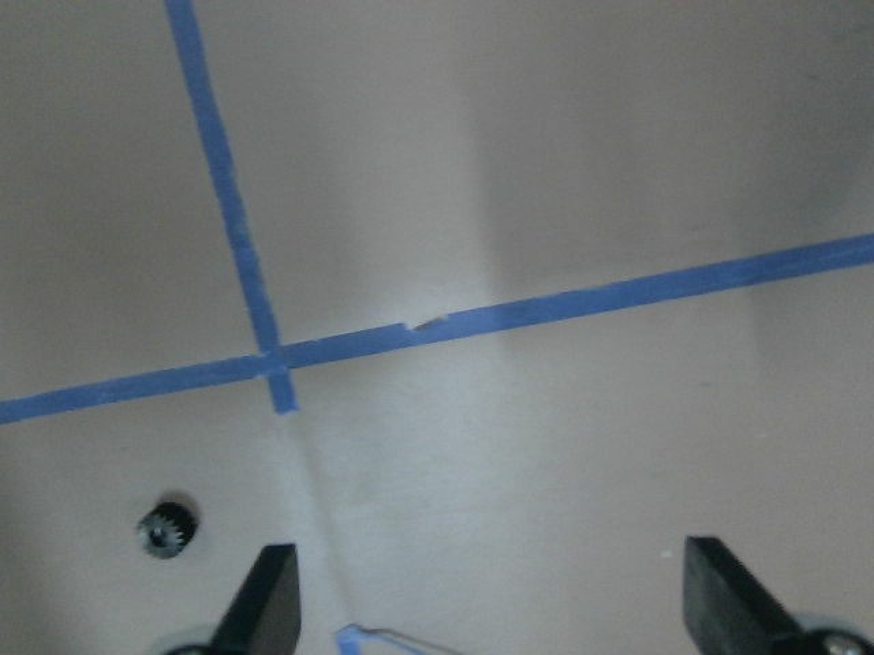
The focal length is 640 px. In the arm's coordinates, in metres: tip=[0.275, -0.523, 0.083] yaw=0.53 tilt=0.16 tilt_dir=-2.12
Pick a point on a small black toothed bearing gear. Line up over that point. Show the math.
Small black toothed bearing gear: at (165, 531)
Where the gripper would land: (502, 434)
Error right in the image ≈ -0.143 m
Error up in the image ≈ -0.047 m
Image right, in the arm's axes = (cos(yaw), sin(yaw)) = (cos(0.53), sin(0.53)) = (0.863, 0.506)
Image up, in the arm's axes = (-sin(yaw), cos(yaw)) = (-0.506, 0.863)
Move = error right · image right + error up · image up = -0.143 · (0.863, 0.506) + (-0.047) · (-0.506, 0.863) = (-0.100, -0.113) m
New position = tip + move = (0.275, -0.523) + (-0.100, -0.113) = (0.175, -0.636) m
Distance to move = √((-0.100)² + (-0.113)²) = 0.151 m
Already lined up (within 0.02 m)? 0.151 ≥ 0.02, so no
